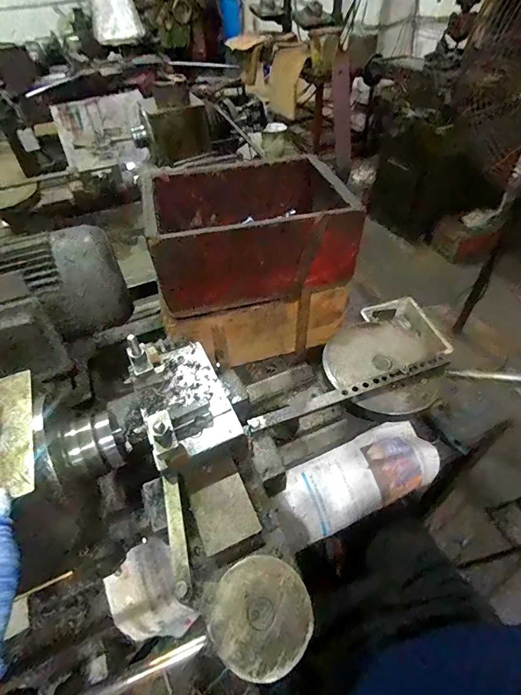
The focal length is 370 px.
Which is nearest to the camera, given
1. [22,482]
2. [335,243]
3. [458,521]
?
[22,482]

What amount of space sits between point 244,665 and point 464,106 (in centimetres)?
246.4

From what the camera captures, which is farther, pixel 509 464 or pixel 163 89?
pixel 509 464

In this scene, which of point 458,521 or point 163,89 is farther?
point 458,521

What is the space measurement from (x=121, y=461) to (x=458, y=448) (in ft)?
1.796

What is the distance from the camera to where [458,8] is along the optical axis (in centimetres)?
186.0

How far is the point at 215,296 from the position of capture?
656mm

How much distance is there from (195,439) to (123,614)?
0.927ft

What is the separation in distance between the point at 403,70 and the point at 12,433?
2.736 m

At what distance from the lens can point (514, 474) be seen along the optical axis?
1.320 metres

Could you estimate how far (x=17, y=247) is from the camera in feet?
2.044

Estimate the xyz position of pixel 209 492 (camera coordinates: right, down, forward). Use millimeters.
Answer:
(-64, 181, 466)

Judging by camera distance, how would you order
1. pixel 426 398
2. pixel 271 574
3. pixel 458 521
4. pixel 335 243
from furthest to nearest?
pixel 458 521 → pixel 335 243 → pixel 426 398 → pixel 271 574

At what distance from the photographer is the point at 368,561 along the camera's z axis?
23.00 inches

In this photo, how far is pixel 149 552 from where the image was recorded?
1.771 ft

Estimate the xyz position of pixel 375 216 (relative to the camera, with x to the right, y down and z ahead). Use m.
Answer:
(0.802, -0.913, 2.600)

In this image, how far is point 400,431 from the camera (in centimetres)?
65.9

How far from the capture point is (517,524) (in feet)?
3.980

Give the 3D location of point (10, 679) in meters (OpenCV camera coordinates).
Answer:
(-0.330, 0.438, 0.490)

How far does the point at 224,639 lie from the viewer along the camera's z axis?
14.05 inches

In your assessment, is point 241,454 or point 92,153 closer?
point 241,454

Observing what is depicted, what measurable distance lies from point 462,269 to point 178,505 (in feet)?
8.311

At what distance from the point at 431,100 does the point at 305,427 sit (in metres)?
2.349
